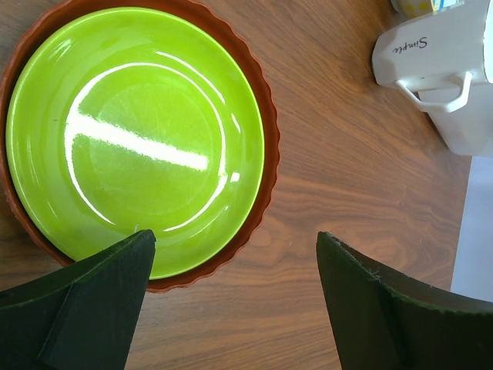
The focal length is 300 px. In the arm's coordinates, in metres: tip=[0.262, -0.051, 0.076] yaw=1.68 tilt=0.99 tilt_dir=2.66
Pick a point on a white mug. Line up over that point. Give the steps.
White mug: pixel (437, 50)
Going straight down, the gripper lands at: (178, 220)
Gap right in the image ≈ 0.247 m
Gap up in the image ≈ 0.151 m
Image right, in the arm's axes = (cos(yaw), sin(yaw)) = (cos(1.68), sin(1.68)) = (-0.109, 0.994)
Image up, in the arm's axes = (-sin(yaw), cos(yaw)) = (-0.994, -0.109)
Move = gap right * image right + gap up * image up = 0.247 * (-0.109, 0.994) + 0.151 * (-0.994, -0.109) = (-0.177, 0.229) m
New position = tip + move = (0.262, -0.051) + (-0.177, 0.229) = (0.085, 0.178) m
Distance to move = sqrt((-0.177)^2 + 0.229^2) = 0.289 m
Lined up before the move (within 0.02 m)? 0.289 >= 0.02, so no
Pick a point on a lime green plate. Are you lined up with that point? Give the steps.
Lime green plate: pixel (135, 134)
Going straight down, the gripper lands at: (178, 220)
Gap right in the image ≈ -0.025 m
Gap up in the image ≈ 0.053 m
Image right, in the arm's axes = (cos(yaw), sin(yaw)) = (cos(1.68), sin(1.68)) = (-0.109, 0.994)
Image up, in the arm's axes = (-sin(yaw), cos(yaw)) = (-0.994, -0.109)
Move = gap right * image right + gap up * image up = -0.025 * (-0.109, 0.994) + 0.053 * (-0.994, -0.109) = (-0.050, -0.031) m
New position = tip + move = (0.262, -0.051) + (-0.050, -0.031) = (0.212, -0.082) m
Distance to move = sqrt((-0.050)^2 + (-0.031)^2) = 0.059 m
Lined up (within 0.02 m)? 0.059 >= 0.02, so no
